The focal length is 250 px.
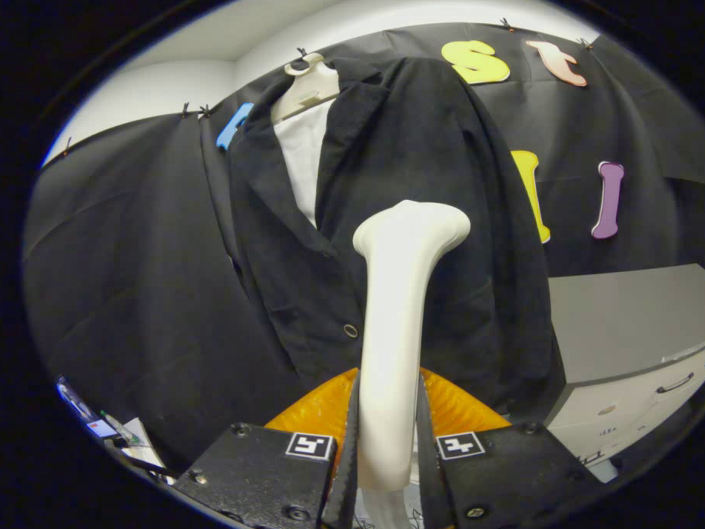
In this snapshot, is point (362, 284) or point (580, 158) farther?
point (580, 158)

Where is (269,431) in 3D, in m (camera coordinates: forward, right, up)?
(0.066, -0.034, -0.069)

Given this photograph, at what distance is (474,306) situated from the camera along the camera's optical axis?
0.248 m

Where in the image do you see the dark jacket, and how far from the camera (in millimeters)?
(422, 145), 244 millimeters

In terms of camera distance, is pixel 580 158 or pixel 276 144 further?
pixel 580 158

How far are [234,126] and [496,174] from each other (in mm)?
1073

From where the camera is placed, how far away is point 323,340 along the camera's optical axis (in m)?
0.352

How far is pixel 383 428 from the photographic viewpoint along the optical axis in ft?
0.306

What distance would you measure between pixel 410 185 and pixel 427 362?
248 mm

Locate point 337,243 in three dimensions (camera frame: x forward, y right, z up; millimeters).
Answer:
(303, -18, 30)

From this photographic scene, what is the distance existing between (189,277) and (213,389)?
0.546 meters

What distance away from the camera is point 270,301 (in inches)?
15.44

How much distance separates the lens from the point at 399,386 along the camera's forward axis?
0.348 ft

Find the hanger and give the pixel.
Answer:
(307, 84)

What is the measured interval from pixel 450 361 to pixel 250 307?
939 millimetres

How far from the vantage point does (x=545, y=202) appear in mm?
523

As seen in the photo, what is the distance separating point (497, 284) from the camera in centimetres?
25.0

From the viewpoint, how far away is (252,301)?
0.454m

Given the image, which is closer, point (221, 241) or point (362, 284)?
point (362, 284)

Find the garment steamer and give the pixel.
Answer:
(396, 331)
